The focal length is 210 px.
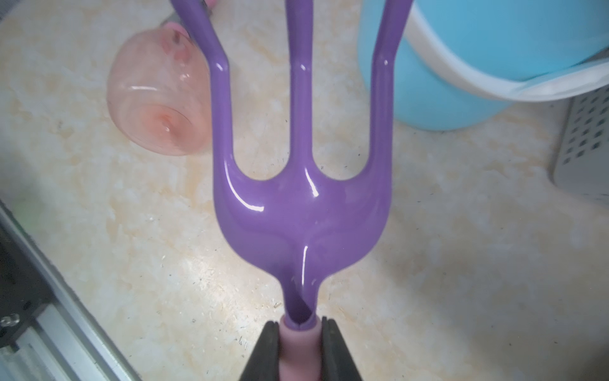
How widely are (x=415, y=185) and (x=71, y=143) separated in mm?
404

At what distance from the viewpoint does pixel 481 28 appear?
108 millimetres

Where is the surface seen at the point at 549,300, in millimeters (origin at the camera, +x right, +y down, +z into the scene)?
(237, 87, 202)

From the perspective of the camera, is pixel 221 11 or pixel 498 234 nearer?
pixel 498 234

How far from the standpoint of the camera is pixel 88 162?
0.254 m

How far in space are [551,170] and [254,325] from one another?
33.7 cm

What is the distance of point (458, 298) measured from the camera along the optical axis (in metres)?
0.207

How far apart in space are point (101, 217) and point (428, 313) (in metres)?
0.364

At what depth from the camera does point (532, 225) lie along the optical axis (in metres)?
0.211

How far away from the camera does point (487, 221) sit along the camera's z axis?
21.5 cm

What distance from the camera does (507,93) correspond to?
122 millimetres

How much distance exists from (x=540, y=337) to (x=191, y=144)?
1.232 ft

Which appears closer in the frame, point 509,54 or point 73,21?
point 509,54

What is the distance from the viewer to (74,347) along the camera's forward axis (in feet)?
0.734

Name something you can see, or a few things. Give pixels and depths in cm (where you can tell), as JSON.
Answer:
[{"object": "blue bucket", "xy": [428, 82], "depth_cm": 16.0}, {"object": "purple rake", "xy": [301, 214]}]

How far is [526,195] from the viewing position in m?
0.216

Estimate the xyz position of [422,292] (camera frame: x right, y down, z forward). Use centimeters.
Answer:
(12.0, 8.4, 21.0)

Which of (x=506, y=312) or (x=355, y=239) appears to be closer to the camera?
(x=355, y=239)
